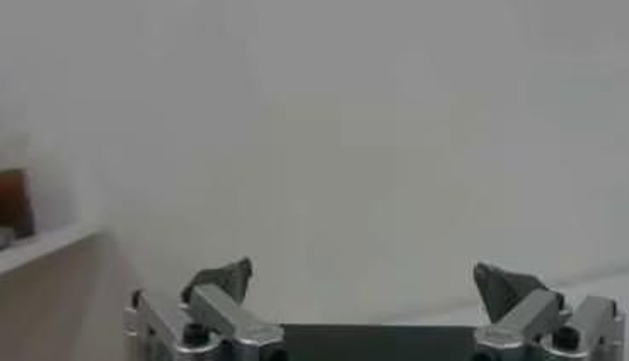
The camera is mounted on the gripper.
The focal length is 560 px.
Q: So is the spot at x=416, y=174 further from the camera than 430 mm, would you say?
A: Yep.
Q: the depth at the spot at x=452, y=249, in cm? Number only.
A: 64.8
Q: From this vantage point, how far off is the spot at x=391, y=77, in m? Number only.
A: 0.636
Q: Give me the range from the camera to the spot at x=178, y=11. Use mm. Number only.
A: 672
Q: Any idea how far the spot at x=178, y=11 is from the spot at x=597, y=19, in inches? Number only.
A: 19.1
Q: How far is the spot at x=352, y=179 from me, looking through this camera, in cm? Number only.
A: 66.0
